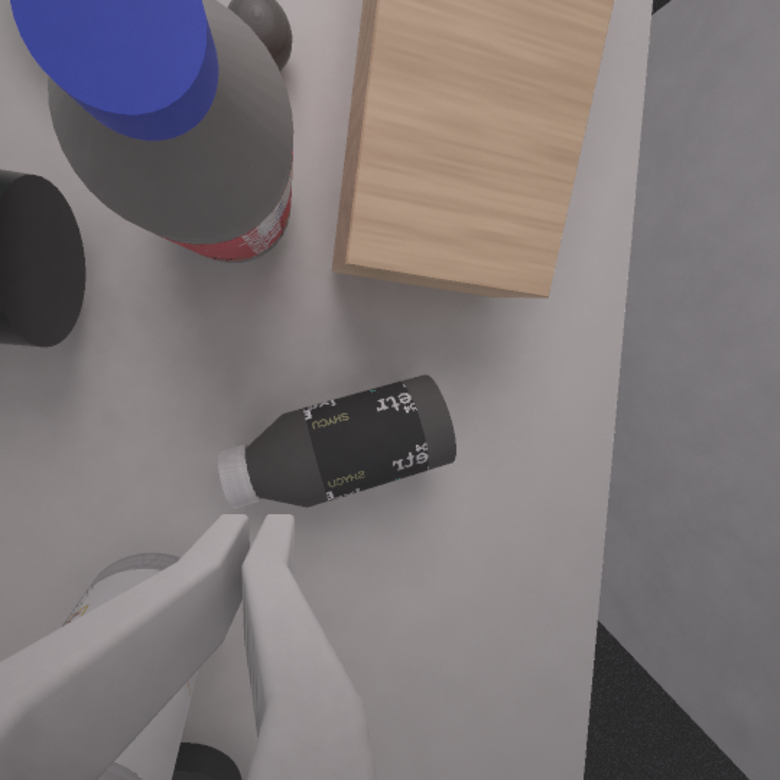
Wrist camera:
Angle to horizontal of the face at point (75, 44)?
About 0 degrees
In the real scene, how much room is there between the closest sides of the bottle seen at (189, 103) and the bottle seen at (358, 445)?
About 3.1 in
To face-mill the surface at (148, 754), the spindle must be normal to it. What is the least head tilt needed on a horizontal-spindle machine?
About 0 degrees
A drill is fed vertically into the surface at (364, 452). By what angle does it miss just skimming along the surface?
About 82 degrees
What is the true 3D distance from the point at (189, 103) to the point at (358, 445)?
About 5.7 in
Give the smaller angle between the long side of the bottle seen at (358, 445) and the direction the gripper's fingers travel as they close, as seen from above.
About 14 degrees
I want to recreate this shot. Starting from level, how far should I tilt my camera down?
About 71 degrees
